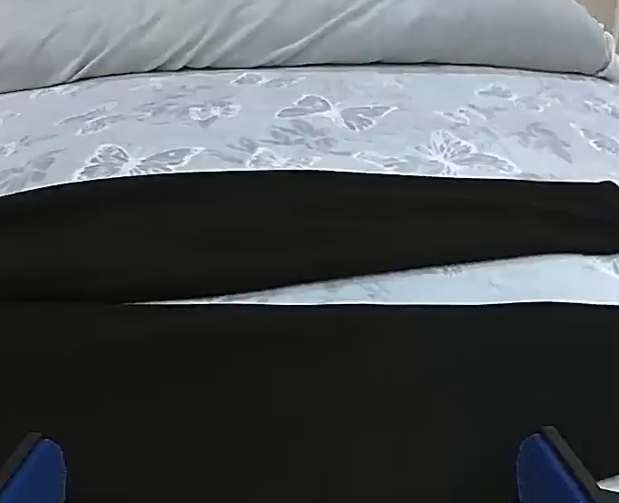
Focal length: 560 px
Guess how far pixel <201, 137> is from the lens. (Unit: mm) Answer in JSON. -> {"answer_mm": 634}
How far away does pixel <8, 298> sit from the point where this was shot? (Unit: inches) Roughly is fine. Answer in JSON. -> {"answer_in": 13}
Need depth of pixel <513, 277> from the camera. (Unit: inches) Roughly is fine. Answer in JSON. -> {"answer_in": 16}
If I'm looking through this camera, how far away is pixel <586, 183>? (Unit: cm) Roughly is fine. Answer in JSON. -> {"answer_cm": 50}
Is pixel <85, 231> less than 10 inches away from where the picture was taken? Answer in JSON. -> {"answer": false}
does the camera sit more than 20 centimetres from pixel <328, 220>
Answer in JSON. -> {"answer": true}
